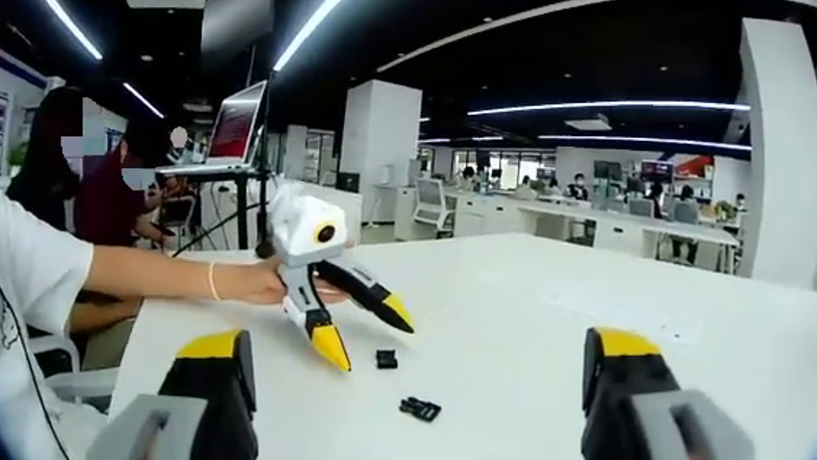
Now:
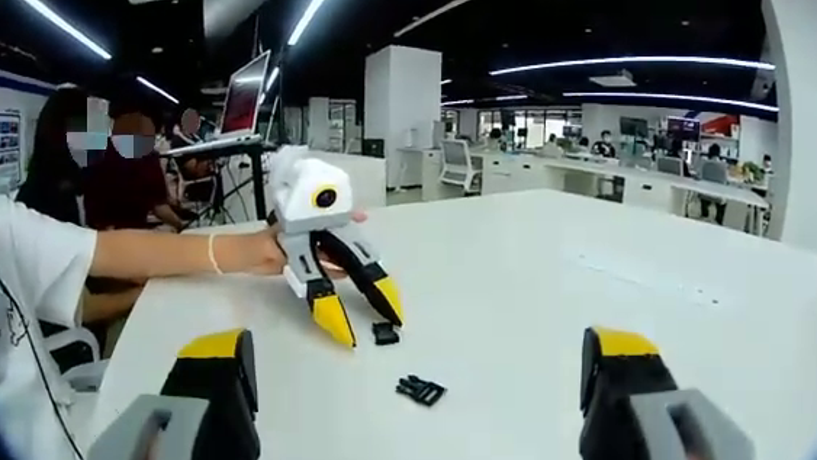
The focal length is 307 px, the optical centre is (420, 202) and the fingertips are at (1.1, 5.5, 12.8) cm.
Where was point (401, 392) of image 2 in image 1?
[402, 411]
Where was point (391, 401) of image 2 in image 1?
[389, 419]
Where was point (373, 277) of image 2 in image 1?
[379, 297]
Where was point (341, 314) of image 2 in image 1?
[338, 342]
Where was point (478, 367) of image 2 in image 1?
[472, 390]
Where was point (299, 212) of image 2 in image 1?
[302, 248]
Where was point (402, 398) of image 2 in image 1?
[403, 416]
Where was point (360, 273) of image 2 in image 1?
[365, 294]
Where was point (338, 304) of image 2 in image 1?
[335, 332]
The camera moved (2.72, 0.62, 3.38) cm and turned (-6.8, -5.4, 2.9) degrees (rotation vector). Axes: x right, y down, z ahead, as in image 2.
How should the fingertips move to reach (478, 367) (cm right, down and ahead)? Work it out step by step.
In image 1: (472, 390)
Lens distortion: too large to triangulate
Depth by eye ≈ 21.0 cm
Right of the camera ≈ 4.5 cm
Down from the camera ≈ 12.8 cm
From the fingertips = (right, down, depth) - fingertips = (4.5, 12.8, 21.0) - (1.1, 5.5, 12.8) = (3.4, 7.3, 8.2) cm
If I closed now, would that point be between the fingertips? no
